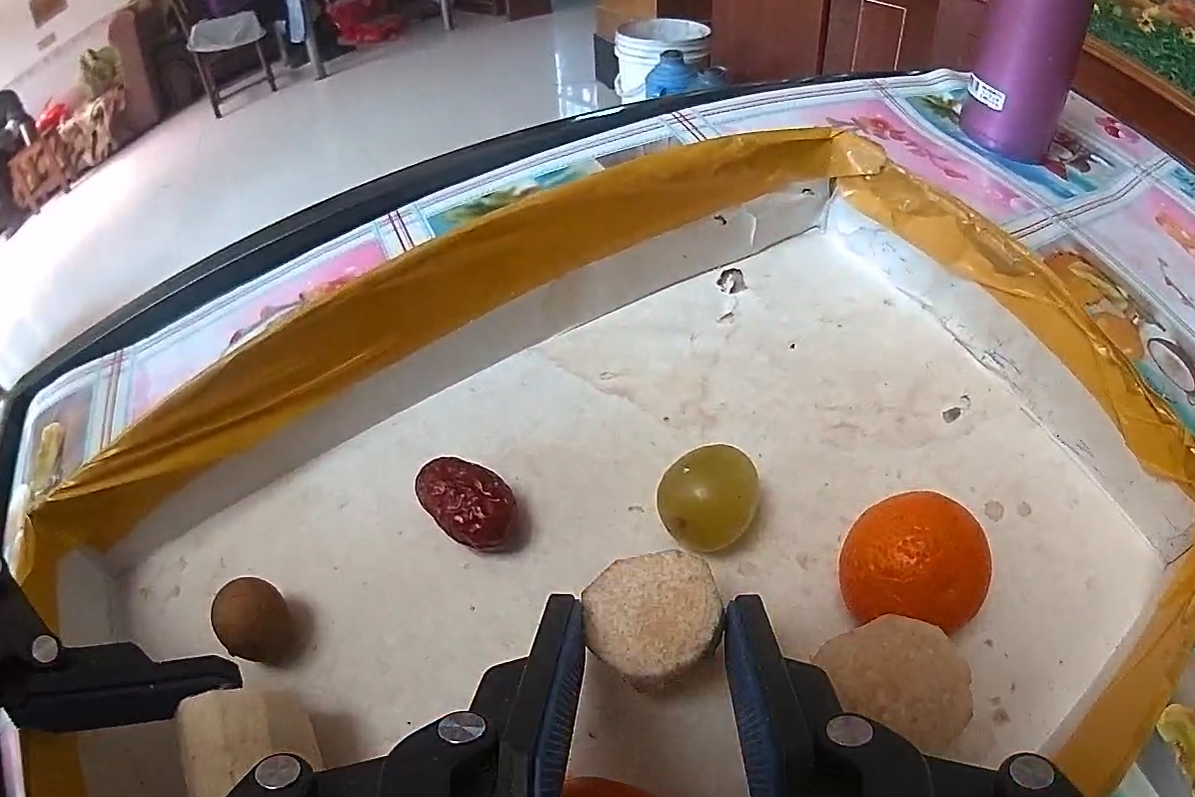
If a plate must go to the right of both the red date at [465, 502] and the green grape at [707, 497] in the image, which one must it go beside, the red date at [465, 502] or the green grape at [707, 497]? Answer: the green grape
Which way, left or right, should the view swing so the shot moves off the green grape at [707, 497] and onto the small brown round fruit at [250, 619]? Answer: left
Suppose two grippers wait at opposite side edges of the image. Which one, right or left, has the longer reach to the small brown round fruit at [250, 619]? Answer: right
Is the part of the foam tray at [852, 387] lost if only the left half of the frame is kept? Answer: yes
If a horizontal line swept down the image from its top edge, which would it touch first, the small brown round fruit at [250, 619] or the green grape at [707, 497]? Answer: the green grape
